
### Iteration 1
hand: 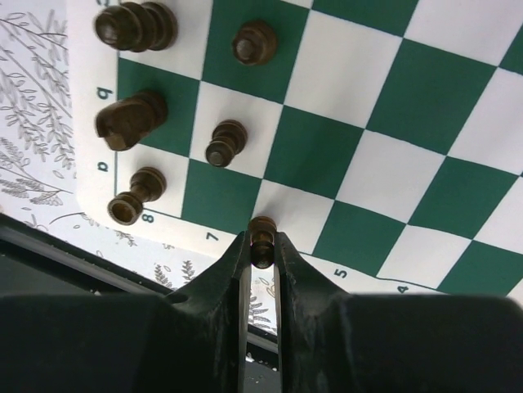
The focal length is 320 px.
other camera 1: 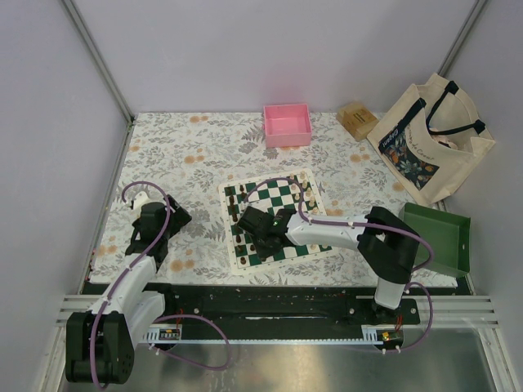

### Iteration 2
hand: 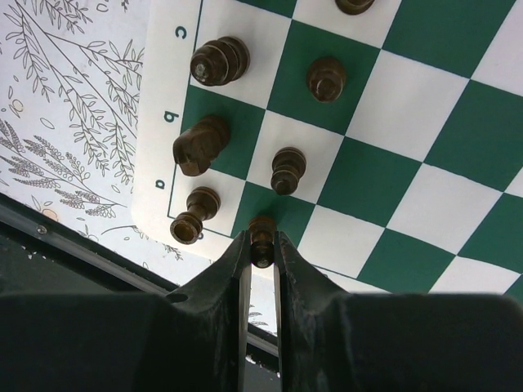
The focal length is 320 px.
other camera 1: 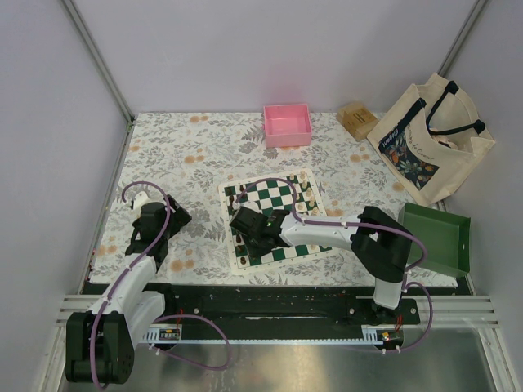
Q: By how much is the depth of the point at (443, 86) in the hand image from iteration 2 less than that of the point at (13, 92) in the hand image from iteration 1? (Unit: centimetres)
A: 2.3 cm.
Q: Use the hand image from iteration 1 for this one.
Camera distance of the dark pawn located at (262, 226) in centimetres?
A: 15.8 cm.
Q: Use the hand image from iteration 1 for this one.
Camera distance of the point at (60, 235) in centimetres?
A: 19.2 cm.
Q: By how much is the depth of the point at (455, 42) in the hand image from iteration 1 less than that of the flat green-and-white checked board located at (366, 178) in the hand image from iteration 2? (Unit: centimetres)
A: 3.1 cm.
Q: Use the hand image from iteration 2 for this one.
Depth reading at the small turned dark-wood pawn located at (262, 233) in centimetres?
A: 15.4 cm.
